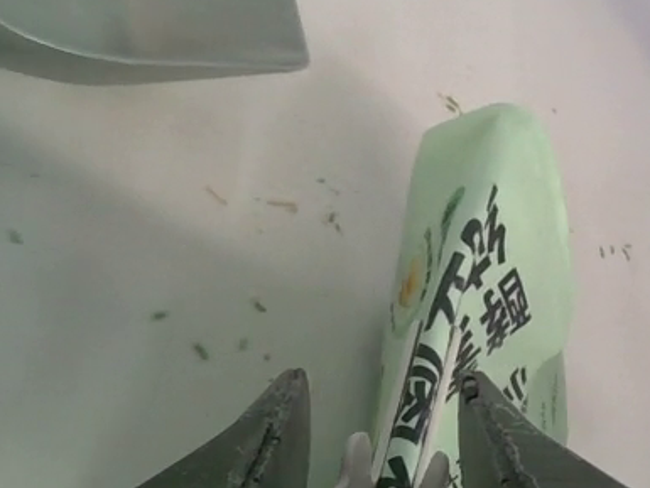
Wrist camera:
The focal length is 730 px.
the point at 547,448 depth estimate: 9.7 centimeters.
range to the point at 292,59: 25.3 centimeters.
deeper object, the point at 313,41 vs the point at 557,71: The point at 557,71.
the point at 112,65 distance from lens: 21.2 centimeters.
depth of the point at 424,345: 16.6 centimeters.
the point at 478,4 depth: 45.0 centimeters.
